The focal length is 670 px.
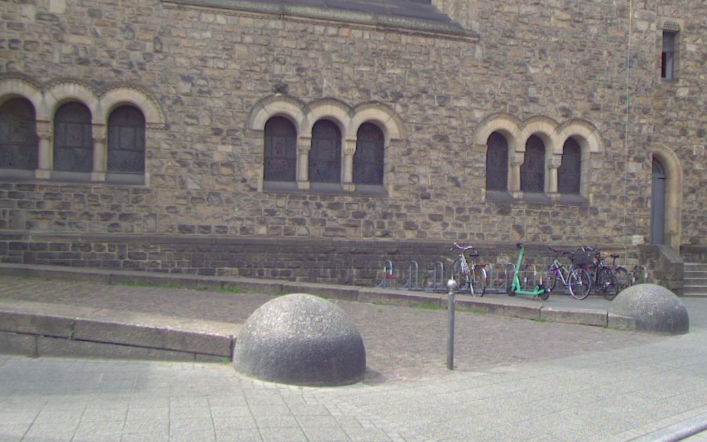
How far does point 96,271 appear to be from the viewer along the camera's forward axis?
11865 millimetres

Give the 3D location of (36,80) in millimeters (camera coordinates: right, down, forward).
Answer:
(-6241, -2650, 13414)

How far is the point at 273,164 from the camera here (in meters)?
15.0

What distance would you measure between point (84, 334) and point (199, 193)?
7.81 meters

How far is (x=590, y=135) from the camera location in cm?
1665

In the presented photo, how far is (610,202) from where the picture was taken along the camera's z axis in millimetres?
16780

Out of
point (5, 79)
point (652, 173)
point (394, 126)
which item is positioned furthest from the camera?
point (652, 173)

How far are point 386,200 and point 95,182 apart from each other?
20.3 feet

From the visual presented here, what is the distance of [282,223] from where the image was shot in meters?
14.7

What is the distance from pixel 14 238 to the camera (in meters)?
13.2

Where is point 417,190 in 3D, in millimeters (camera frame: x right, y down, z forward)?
(1490, -666, 15480)

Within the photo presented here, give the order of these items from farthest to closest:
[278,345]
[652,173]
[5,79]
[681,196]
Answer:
[681,196] > [652,173] > [5,79] > [278,345]

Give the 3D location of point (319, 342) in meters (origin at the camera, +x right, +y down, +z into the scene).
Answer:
(-0.30, 1.05, 6.00)

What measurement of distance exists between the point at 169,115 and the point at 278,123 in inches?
93.5

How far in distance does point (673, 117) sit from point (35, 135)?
16.0 metres

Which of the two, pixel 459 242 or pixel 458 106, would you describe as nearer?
pixel 459 242

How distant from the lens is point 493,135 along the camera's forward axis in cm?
1638

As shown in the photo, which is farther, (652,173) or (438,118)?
(652,173)

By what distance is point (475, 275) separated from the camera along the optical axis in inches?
561

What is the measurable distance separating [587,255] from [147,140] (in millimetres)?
9681

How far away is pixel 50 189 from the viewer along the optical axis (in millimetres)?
13479

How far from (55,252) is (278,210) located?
4.53m
